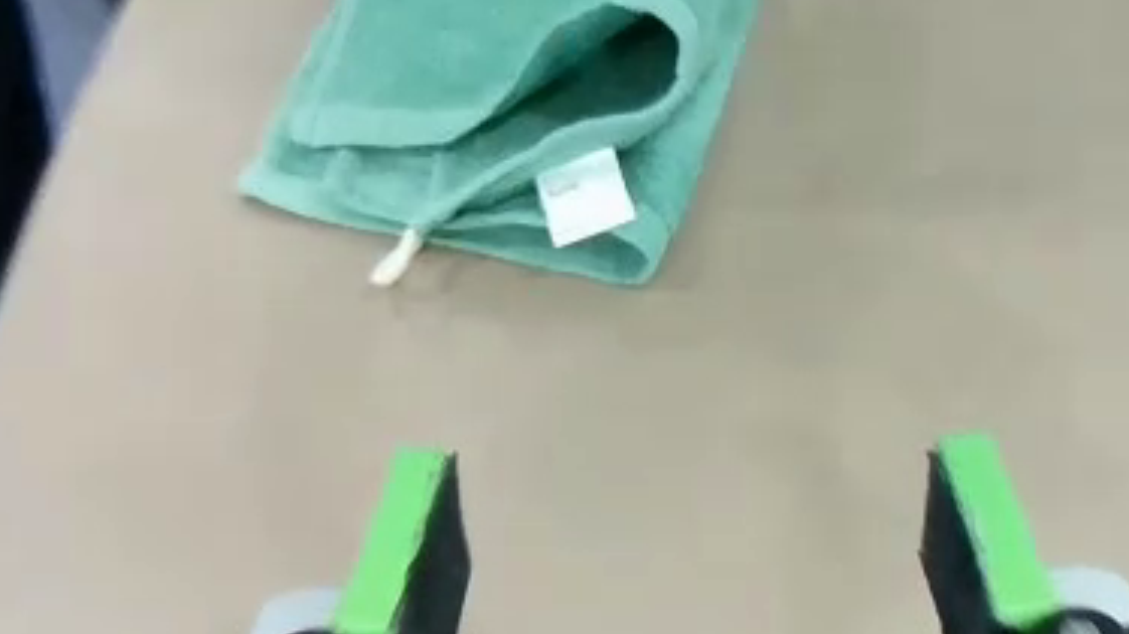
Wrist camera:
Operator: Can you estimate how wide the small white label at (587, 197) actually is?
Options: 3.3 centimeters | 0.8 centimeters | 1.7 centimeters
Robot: 3.3 centimeters
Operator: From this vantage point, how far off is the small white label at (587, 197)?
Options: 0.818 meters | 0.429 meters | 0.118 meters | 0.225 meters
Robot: 0.429 meters
